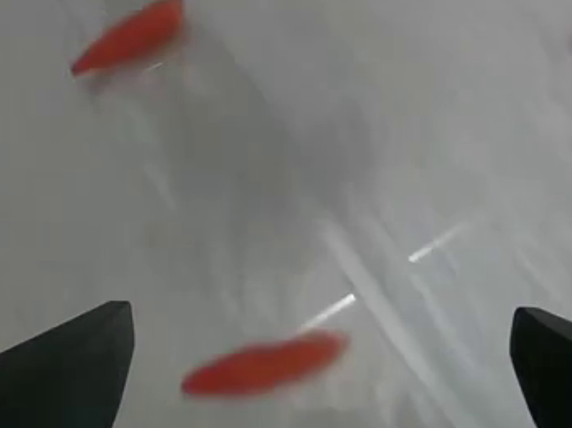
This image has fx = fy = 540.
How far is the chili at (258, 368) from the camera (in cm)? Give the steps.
Physical size ≈ 6.1 cm
Edges: (182, 389), (348, 344)
Apparent size = √((348 - 182)² + (389 - 344)²) = 172 px
Distance from the camera = focal length × physical size / apparent size = 540 × 6.1 / 172 = 19.2 cm
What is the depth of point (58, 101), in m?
0.240
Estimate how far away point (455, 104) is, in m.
0.222
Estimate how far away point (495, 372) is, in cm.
18.2
